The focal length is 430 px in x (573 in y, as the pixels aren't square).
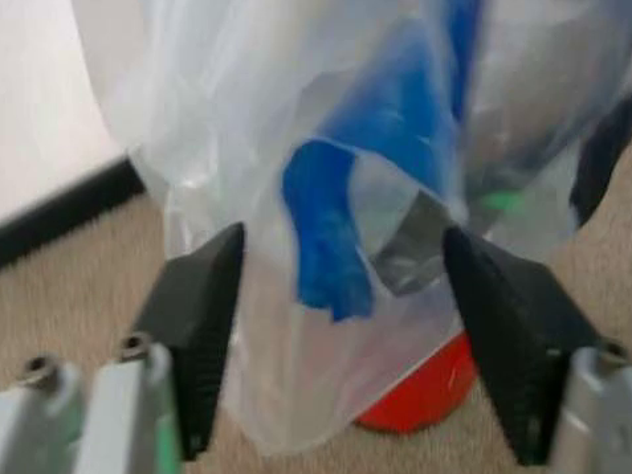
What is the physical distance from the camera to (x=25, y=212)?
523 mm

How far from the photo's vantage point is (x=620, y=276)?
16.39 inches

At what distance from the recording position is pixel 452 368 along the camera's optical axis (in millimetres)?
336

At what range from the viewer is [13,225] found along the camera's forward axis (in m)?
0.53

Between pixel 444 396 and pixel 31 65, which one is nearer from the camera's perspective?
pixel 444 396

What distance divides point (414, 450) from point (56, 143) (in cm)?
46.5

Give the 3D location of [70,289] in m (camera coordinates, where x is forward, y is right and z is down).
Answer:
(0.525, -0.304, 0.049)

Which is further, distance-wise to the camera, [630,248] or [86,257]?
[86,257]

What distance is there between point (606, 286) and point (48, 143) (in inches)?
23.87

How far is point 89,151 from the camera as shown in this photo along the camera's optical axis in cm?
51.9

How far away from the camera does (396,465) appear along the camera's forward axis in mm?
369

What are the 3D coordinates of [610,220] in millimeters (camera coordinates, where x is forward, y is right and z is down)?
(449, 306, -13)

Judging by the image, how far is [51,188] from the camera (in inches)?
20.57

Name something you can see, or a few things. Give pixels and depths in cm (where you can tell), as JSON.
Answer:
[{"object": "bin", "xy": [425, 391], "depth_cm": 34.3}, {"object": "bag", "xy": [339, 199]}]

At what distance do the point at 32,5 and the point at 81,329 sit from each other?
262 millimetres

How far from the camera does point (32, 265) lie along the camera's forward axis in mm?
554

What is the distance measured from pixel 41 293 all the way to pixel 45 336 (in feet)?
0.18
